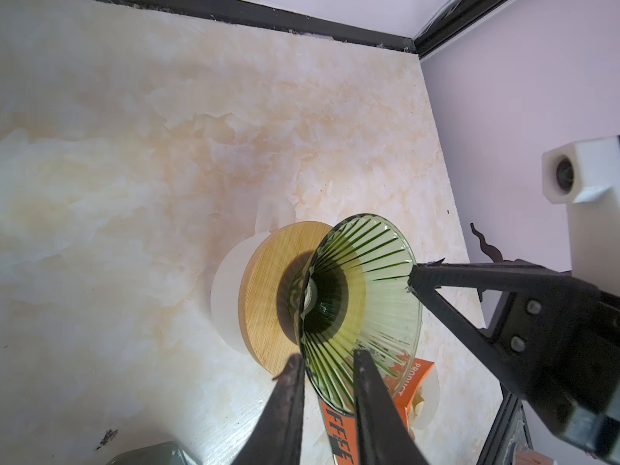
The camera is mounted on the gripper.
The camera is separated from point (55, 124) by 18.9 centimetres.
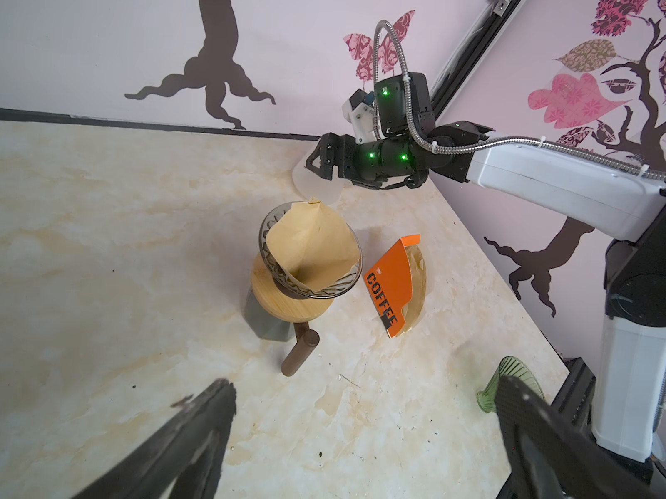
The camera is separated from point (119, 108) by 50.0 centimetres.
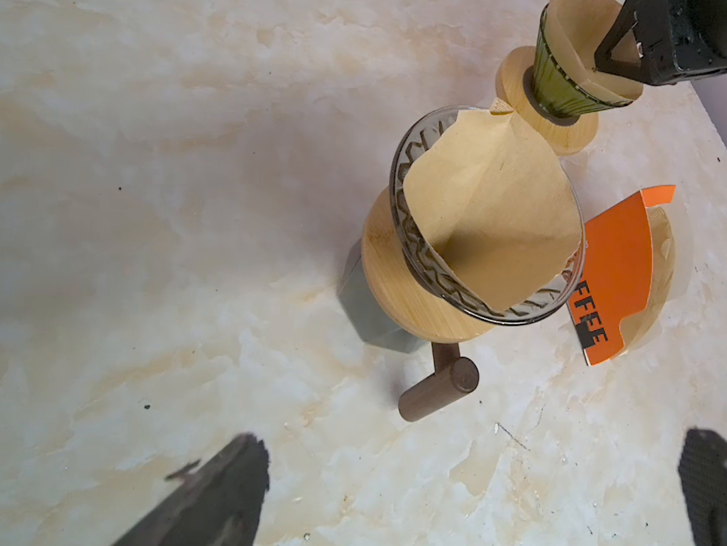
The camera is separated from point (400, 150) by 20.5 centimetres.
